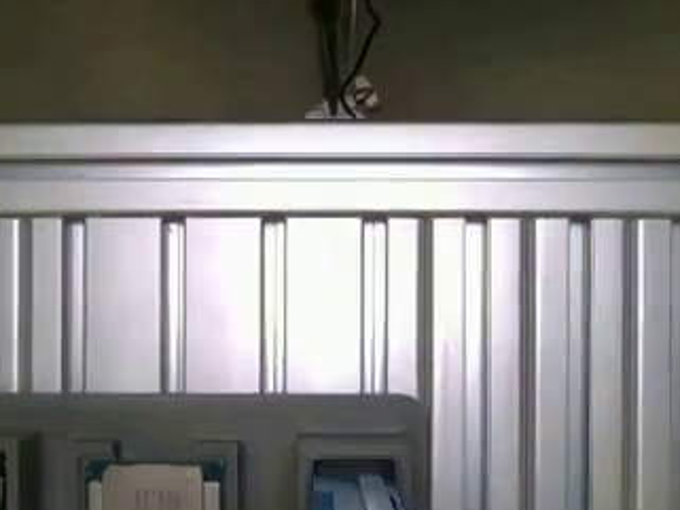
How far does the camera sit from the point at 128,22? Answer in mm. Around 1203 mm.
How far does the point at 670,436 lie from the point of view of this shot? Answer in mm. Around 318 mm.
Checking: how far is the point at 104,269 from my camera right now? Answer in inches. Around 12.8 in.
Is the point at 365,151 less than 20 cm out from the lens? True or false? False.
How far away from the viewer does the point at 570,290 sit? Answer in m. Around 0.326 m.
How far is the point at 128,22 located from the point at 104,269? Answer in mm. Around 960 mm.
